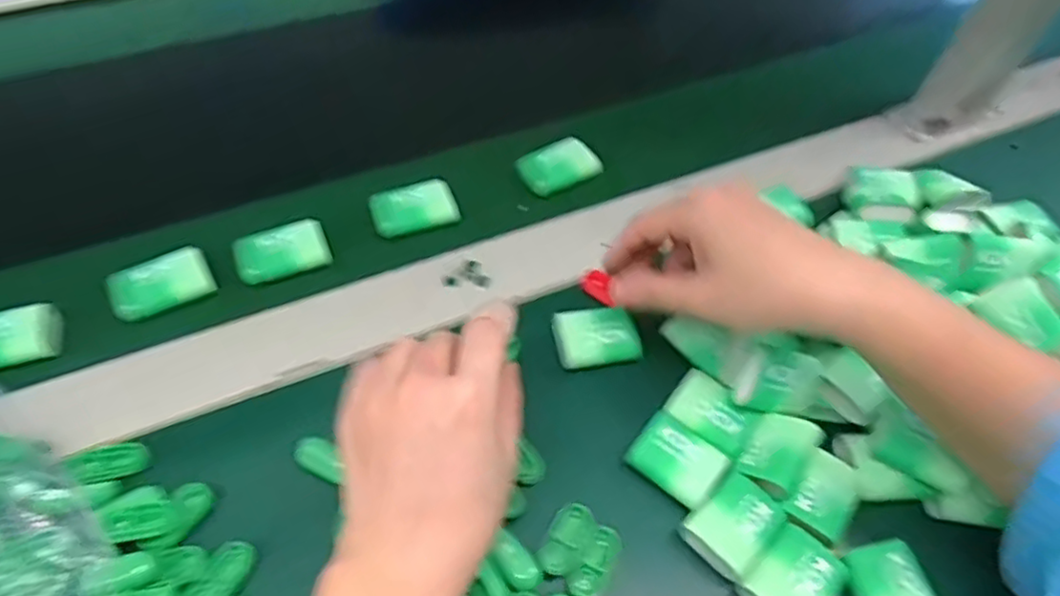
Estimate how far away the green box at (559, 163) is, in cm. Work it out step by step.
Edge pixels: (522, 181), (593, 151)
True size ≈ 5.5 cm
Size in the image = sqrt((593 - 522)^2 + (181 - 151)^2) = 77 px
Focal length ≈ 650 px
Depth = focal length * true size / size in the image = 650 * 5.5 / 77 = 46.4 cm
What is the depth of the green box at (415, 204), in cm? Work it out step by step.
Edge pixels: (372, 219), (454, 197)
True size ≈ 5.7 cm
Size in the image = sqrt((454 - 372)^2 + (219 - 197)^2) = 85 px
Depth = focal length * true size / size in the image = 650 * 5.7 / 85 = 43.6 cm
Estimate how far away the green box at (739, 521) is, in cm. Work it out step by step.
Edge pixels: (766, 492), (704, 560)
True size ≈ 4.6 cm
Size in the image = sqrt((766 - 704)^2 + (560 - 492)^2) = 92 px
Depth = focal length * true size / size in the image = 650 * 4.6 / 92 = 32.5 cm
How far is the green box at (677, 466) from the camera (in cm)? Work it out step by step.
Edge pixels: (640, 432), (715, 488)
True size ≈ 4.9 cm
Size in the image = sqrt((715 - 640)^2 + (488 - 432)^2) = 94 px
Depth = focal length * true size / size in the image = 650 * 4.9 / 94 = 33.9 cm
